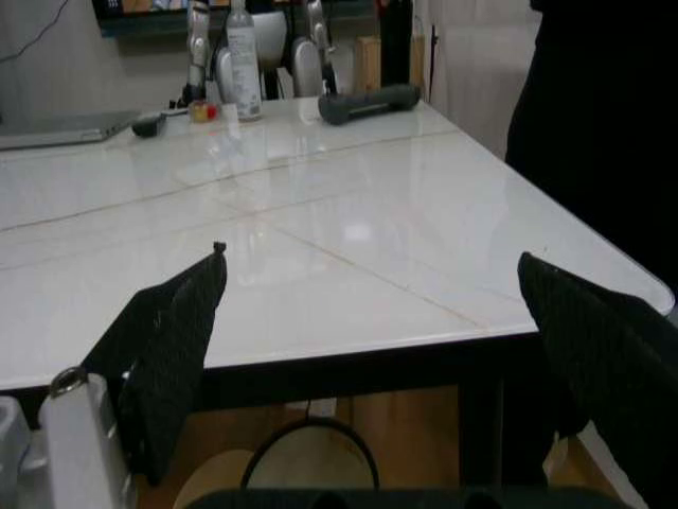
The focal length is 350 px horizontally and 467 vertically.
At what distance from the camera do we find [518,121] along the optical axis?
72.7 cm

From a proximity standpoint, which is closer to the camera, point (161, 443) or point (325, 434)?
point (161, 443)

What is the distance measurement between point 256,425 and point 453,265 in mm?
1053

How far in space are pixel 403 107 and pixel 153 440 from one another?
733 millimetres

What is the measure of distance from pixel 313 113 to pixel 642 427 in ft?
2.428

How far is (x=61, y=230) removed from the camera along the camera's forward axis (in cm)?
39.2

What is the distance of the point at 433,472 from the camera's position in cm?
103.7

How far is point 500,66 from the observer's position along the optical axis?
4.733 ft

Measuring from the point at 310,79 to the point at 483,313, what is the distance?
0.951 m

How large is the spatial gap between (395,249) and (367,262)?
3.2cm

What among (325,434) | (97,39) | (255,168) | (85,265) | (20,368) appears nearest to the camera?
(20,368)

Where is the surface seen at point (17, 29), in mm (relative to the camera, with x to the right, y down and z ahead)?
(-2041, -1088, 2173)

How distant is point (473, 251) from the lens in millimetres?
308

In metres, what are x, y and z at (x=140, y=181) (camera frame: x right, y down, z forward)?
(-0.285, -0.081, 0.494)

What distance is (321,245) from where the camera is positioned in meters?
0.332

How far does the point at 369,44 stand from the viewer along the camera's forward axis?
2120 mm

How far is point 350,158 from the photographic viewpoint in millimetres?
518

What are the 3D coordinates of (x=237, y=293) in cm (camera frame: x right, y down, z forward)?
(-8.1, 2.2, 28.2)

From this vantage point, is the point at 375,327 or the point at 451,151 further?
the point at 451,151

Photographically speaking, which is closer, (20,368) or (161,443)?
(161,443)

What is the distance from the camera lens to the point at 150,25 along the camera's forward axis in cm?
213.4

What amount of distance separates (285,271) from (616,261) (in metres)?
0.276

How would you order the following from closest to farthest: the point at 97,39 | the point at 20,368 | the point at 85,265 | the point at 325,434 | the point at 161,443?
the point at 161,443 < the point at 20,368 < the point at 85,265 < the point at 325,434 < the point at 97,39
